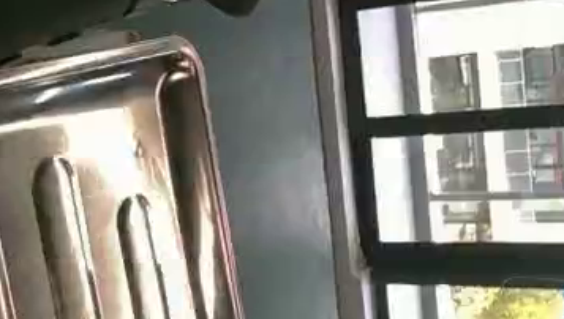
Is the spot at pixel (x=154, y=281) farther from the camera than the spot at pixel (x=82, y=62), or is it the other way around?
the spot at pixel (x=154, y=281)
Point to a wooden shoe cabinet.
not in view
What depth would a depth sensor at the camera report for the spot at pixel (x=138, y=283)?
12.8 in
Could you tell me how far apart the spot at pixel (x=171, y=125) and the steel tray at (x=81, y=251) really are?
3.0 in
